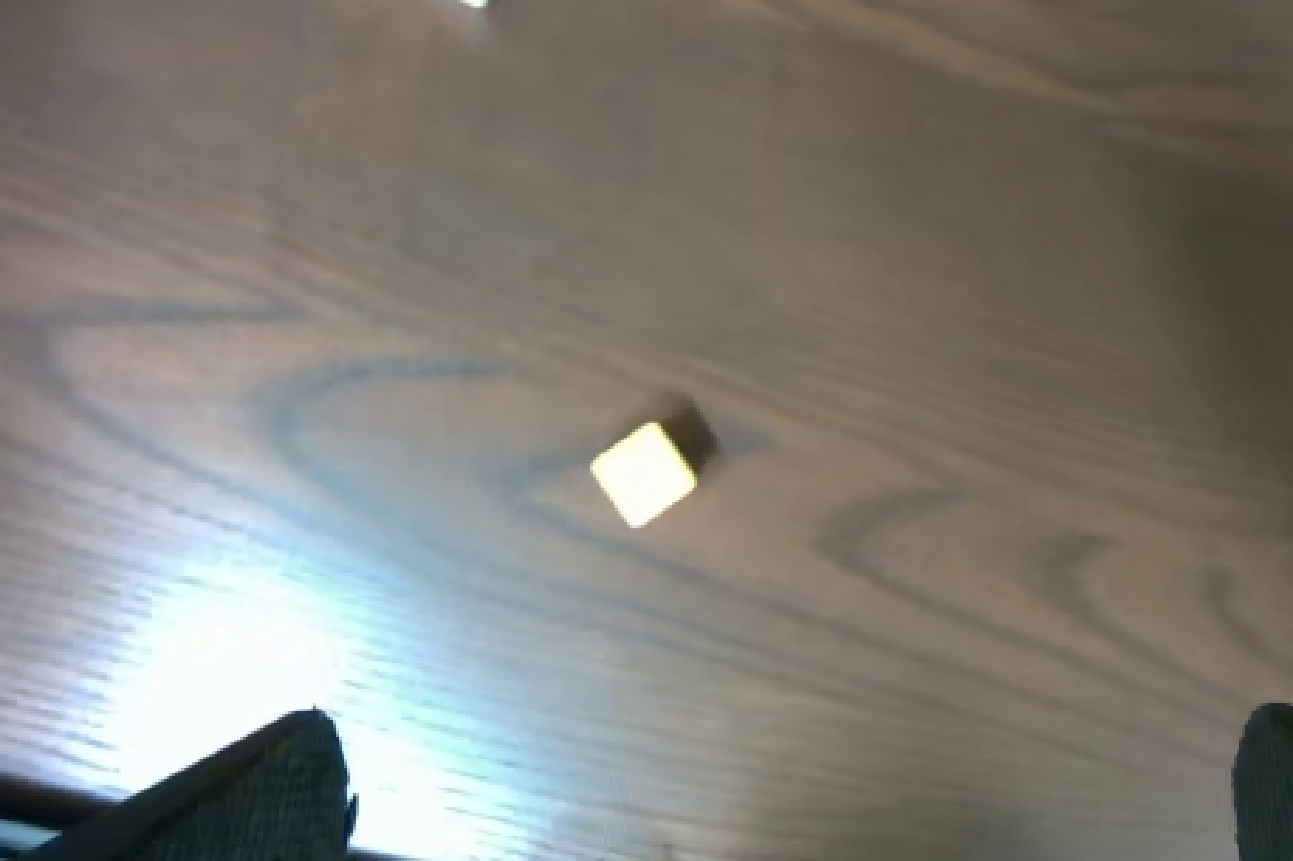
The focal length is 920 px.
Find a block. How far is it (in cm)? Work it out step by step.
Pixel: (645, 472)
Edge pixels: (611, 496), (681, 449)
Apparent span = √((681 − 611)² + (496 − 449)²) = 84 px
Actual span ≈ 3.2 cm
Depth = focal length × actual span ÷ apparent span = 920 × 3.2 ÷ 84 = 35.0 cm
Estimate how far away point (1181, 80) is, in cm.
42.1
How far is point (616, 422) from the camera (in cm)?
38.1
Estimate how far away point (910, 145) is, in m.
0.403
